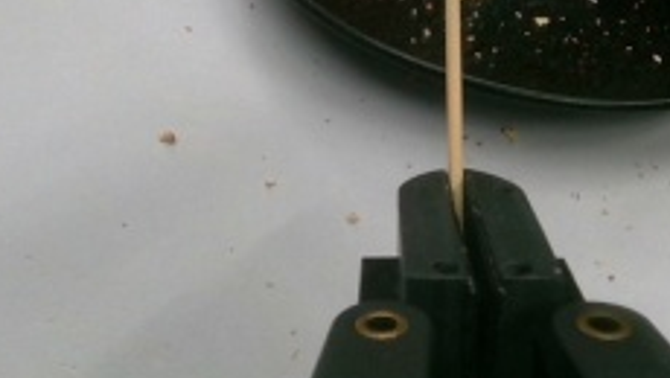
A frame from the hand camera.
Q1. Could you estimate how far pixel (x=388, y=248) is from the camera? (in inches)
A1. Around 6 in

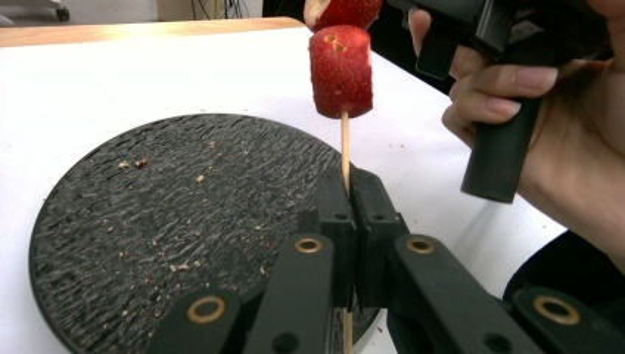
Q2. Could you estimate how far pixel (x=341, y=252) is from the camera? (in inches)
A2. Around 3 in

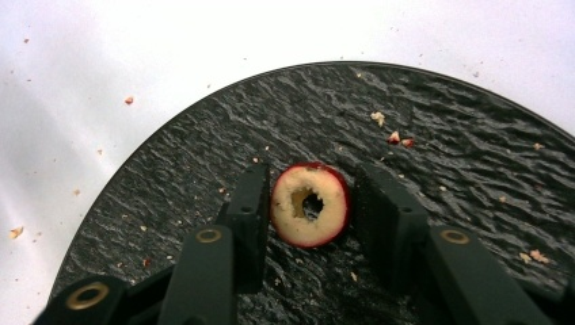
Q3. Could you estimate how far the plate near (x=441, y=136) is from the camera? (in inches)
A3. Around 4 in

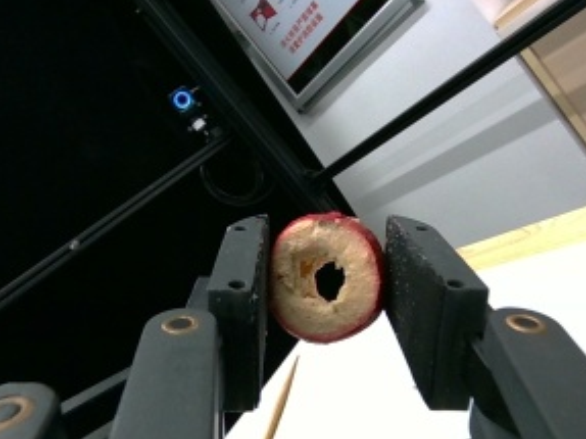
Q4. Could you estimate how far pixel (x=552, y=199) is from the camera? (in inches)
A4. Around 57 in

